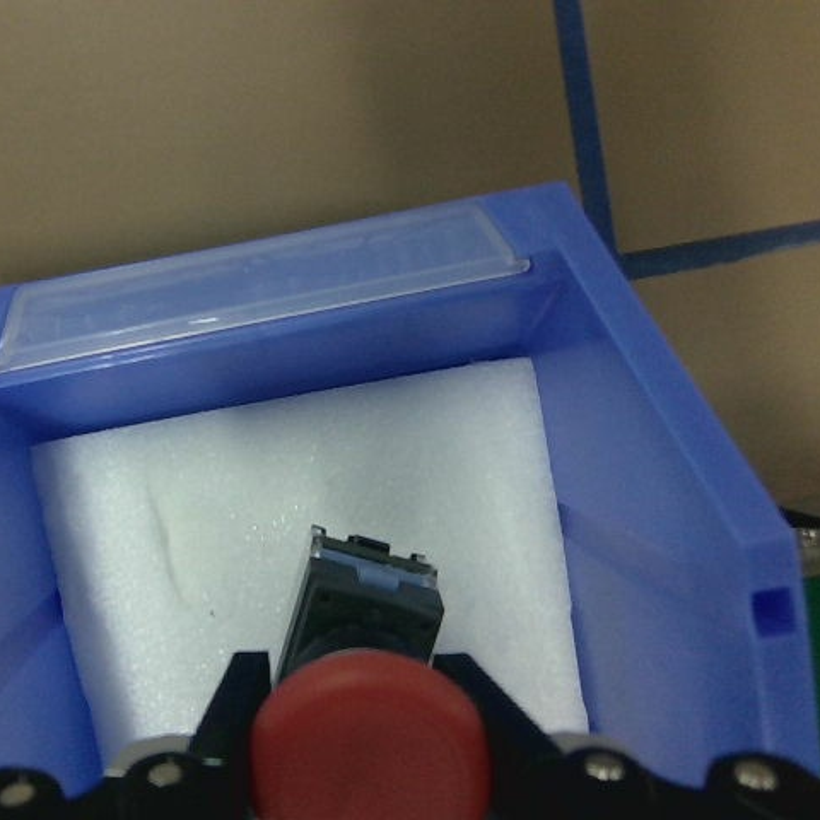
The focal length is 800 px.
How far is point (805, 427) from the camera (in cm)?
30.3
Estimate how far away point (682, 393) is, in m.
0.190
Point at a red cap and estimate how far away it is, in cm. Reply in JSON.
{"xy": [368, 745], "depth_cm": 12.1}
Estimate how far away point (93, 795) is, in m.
0.104
